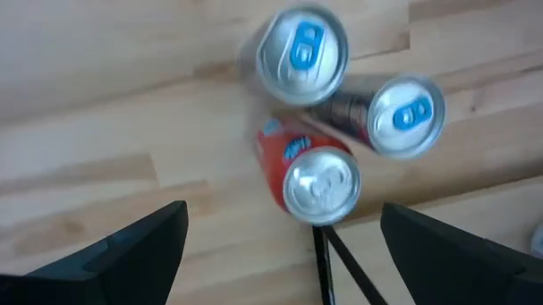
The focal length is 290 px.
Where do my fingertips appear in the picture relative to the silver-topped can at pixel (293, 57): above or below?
below

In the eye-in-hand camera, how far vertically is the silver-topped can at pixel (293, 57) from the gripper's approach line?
up: 56mm

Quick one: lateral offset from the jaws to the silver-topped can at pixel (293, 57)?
right: 8mm

